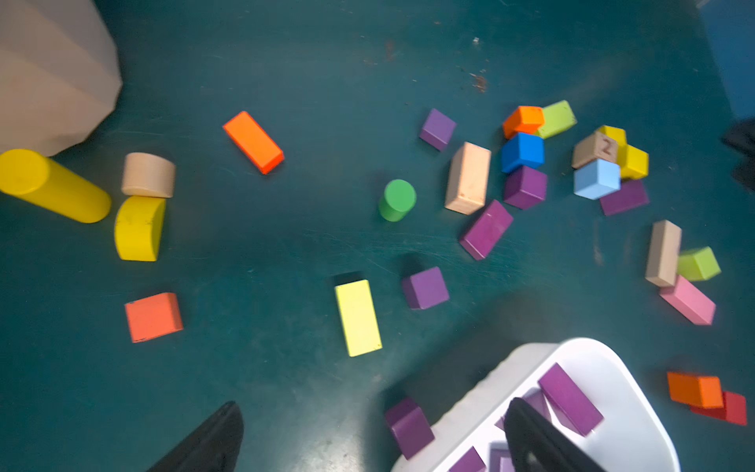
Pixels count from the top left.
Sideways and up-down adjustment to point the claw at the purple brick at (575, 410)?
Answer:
19.8 cm to the right and 15.4 cm down
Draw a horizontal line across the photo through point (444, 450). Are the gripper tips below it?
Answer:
no
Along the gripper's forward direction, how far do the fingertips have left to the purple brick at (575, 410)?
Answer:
10.3 cm
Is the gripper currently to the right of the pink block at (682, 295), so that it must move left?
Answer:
no
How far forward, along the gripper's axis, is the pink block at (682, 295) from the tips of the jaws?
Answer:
19.9 cm
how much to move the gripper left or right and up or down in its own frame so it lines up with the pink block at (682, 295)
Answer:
37.1 cm to the right and 9.4 cm down
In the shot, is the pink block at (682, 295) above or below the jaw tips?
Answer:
above
